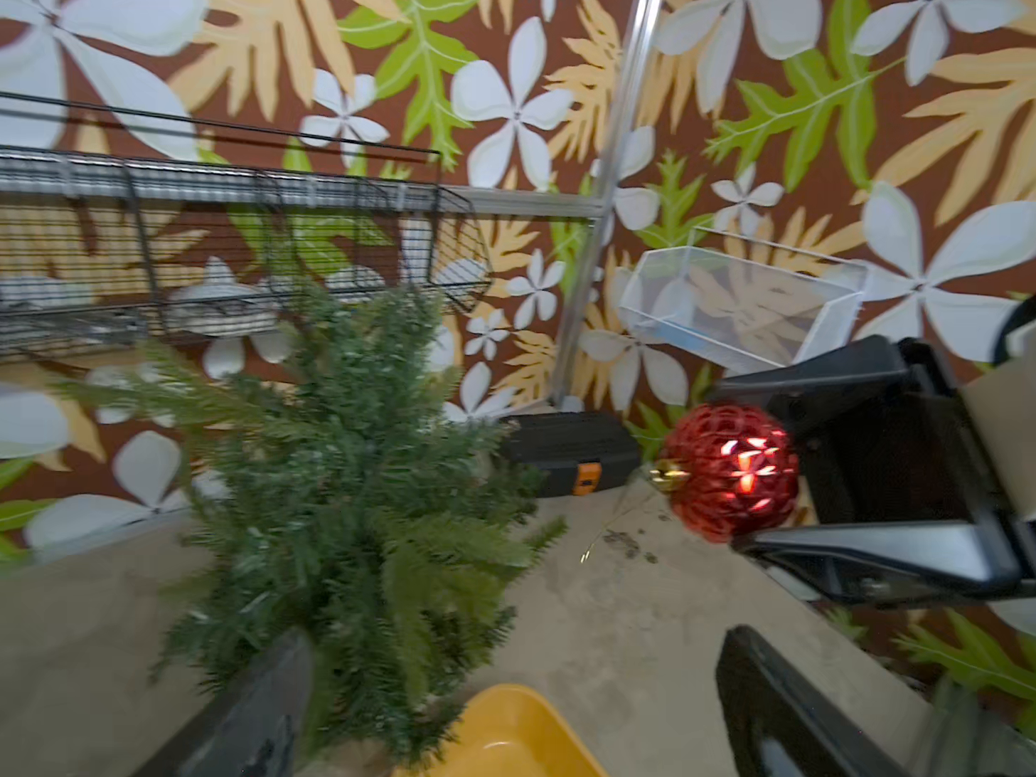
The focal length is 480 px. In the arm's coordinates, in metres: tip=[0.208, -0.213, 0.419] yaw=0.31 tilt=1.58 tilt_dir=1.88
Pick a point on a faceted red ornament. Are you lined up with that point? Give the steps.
Faceted red ornament: at (728, 445)
Spot straight below the gripper: below the picture
Offset right in the picture ≈ 0.081 m
Offset up in the picture ≈ 0.090 m
Picture right, in the arm's axes = (cos(yaw), sin(yaw)) = (cos(0.31), sin(0.31)) = (0.952, 0.305)
Picture up, in the arm's axes = (-sin(yaw), cos(yaw)) = (-0.305, 0.952)
Move = offset right × picture right + offset up × picture up = 0.081 × (0.952, 0.305) + 0.090 × (-0.305, 0.952) = (0.050, 0.110) m
Target = tip + move = (0.208, -0.213) + (0.050, 0.110) = (0.258, -0.103) m
Length of the move = √(0.050² + 0.110²) = 0.121 m
Lined up (within 0.02 m)? 0.121 ≥ 0.02, so no
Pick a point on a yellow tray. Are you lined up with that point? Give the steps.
Yellow tray: at (519, 768)
Spot straight below the gripper: below the picture
Offset right in the picture ≈ 0.078 m
Offset up in the picture ≈ 0.186 m
Picture right, in the arm's axes = (cos(yaw), sin(yaw)) = (cos(0.31), sin(0.31)) = (0.952, 0.305)
Picture up, in the arm's axes = (-sin(yaw), cos(yaw)) = (-0.305, 0.952)
Move = offset right × picture right + offset up × picture up = 0.078 × (0.952, 0.305) + 0.186 × (-0.305, 0.952) = (0.018, 0.201) m
Target = tip + move = (0.208, -0.213) + (0.018, 0.201) = (0.226, -0.012) m
Length of the move = √(0.018² + 0.201²) = 0.202 m
Lined up (within 0.02 m)? 0.202 ≥ 0.02, so no
